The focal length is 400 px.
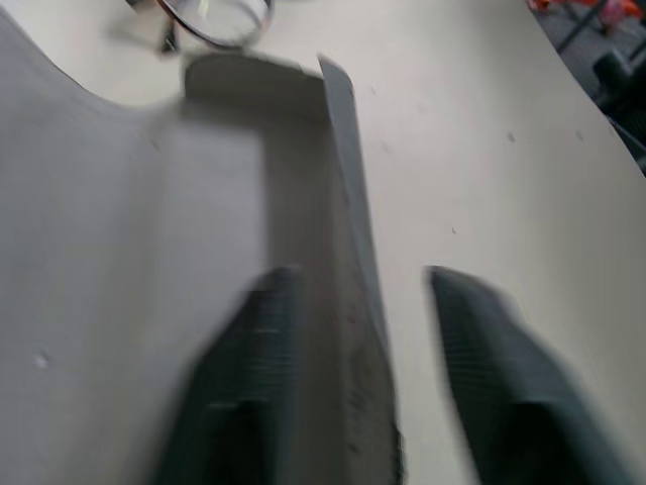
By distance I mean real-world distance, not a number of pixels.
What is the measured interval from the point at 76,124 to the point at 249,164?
0.198ft

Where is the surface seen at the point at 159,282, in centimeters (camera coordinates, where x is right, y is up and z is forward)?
(-4.8, -1.1, 11.6)

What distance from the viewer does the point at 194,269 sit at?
121mm

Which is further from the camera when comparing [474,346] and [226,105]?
[226,105]

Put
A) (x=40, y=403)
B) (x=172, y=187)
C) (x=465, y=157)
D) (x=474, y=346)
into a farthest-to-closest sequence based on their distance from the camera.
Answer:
(x=465, y=157), (x=172, y=187), (x=40, y=403), (x=474, y=346)

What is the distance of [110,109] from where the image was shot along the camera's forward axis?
0.464 feet

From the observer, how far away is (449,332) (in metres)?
0.080

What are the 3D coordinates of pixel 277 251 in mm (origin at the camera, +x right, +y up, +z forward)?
(-15, -2, 129)

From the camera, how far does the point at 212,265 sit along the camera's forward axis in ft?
0.402

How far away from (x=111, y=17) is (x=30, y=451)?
16.1cm

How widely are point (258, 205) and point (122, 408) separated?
72 mm

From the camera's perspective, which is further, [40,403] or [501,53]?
[501,53]

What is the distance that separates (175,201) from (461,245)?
10.1 cm

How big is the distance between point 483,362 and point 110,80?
0.515 feet

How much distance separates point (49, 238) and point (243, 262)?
0.056 m

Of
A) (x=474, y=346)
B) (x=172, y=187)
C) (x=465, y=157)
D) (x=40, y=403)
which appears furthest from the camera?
(x=465, y=157)

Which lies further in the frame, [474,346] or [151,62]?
[151,62]

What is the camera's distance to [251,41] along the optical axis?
17.3cm

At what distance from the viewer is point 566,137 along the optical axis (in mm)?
187

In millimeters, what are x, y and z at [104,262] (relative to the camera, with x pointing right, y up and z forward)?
(-64, -5, 115)

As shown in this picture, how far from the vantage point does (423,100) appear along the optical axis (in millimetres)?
178

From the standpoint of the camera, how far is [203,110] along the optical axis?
0.150 m

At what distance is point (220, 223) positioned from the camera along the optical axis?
0.426 feet
